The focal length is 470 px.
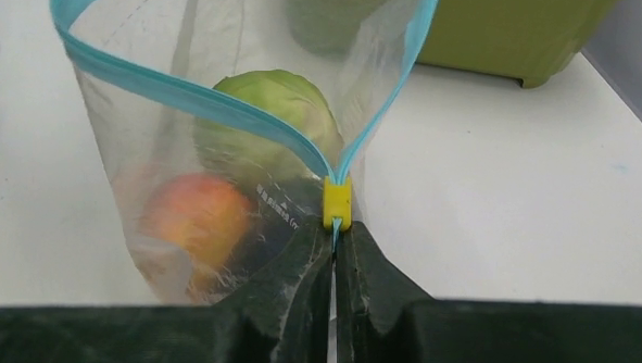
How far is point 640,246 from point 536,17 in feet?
0.797

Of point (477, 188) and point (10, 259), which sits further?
point (477, 188)

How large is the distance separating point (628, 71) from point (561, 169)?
0.698 ft

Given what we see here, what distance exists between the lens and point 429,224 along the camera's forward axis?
0.421 meters

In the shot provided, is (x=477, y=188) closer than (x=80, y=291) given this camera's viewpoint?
No

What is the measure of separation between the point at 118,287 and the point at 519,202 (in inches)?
14.20

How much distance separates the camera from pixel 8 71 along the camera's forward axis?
0.475m

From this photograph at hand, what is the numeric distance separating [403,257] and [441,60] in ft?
0.799

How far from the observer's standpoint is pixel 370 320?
0.237 feet

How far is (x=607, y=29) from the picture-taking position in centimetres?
59.5

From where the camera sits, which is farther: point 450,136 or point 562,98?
point 562,98

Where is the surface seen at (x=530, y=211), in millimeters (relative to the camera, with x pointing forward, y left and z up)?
(441, -202, -29)

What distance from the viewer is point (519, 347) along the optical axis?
0.108 feet

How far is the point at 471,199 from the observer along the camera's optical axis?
1.453 feet

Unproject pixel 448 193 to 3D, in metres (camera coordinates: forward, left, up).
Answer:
(0.443, -0.122, -0.012)

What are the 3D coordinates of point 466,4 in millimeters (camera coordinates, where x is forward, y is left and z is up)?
(448, -143, 173)

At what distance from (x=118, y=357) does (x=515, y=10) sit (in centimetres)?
49.6

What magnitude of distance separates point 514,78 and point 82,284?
49.9 centimetres

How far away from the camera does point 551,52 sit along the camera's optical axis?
49.2 centimetres

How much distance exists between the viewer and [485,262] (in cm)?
40.4

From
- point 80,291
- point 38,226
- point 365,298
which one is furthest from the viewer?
point 38,226

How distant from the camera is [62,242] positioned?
375mm

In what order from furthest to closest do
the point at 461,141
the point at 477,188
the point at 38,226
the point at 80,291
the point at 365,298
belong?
the point at 461,141, the point at 477,188, the point at 38,226, the point at 80,291, the point at 365,298
